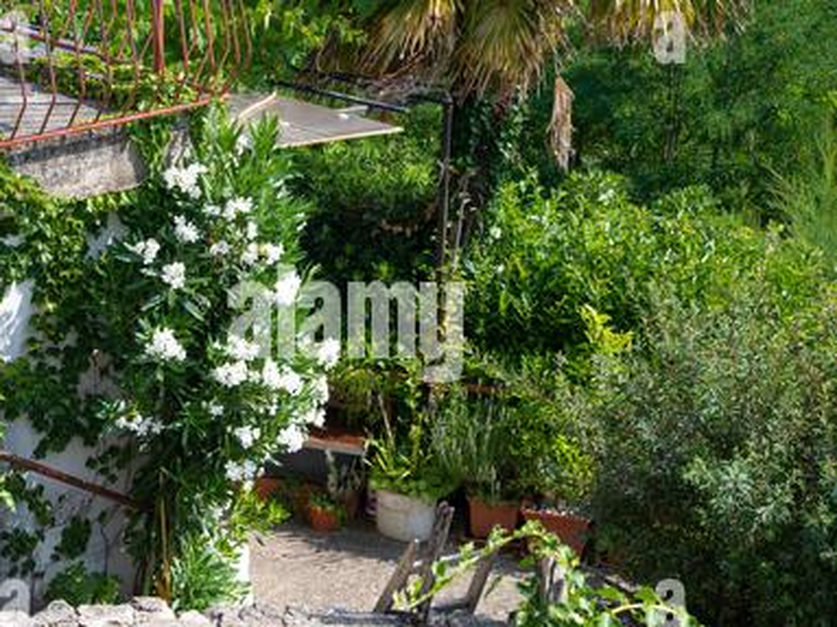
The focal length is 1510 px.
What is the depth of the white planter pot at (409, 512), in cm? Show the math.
Edge pixels: (374, 514), (435, 514)
Real span ≈ 34.0 cm
Span in pixels = 435 - 374 = 61 px
Distance = focal length · real span / span in pixels = 1510 · 34.0 / 61 = 841.6 cm
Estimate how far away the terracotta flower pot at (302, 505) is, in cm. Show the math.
Edge pixels: (307, 483), (301, 522)
Real span ≈ 22.7 cm
Span in pixels = √((307 - 301)² + (522 - 483)²) = 39 px
Distance = focal length · real span / span in pixels = 1510 · 22.7 / 39 = 878.9 cm
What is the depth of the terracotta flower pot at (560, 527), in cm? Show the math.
Edge pixels: (521, 510), (584, 550)
Real span ≈ 39.6 cm
Span in pixels = √((584 - 521)² + (550 - 510)²) = 75 px
Distance = focal length · real span / span in pixels = 1510 · 39.6 / 75 = 797.3 cm
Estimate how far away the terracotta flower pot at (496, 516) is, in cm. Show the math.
Edge pixels: (468, 517), (519, 517)
Real span ≈ 27.7 cm
Span in pixels = 519 - 468 = 51 px
Distance = focal length · real span / span in pixels = 1510 · 27.7 / 51 = 820.1 cm
